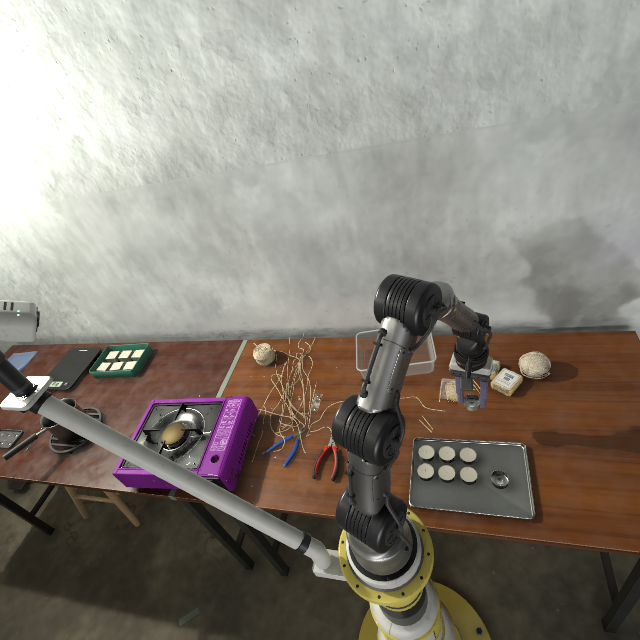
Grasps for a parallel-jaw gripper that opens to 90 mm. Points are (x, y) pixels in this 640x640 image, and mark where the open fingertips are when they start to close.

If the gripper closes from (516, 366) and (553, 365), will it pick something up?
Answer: Yes

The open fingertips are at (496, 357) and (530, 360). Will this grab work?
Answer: No

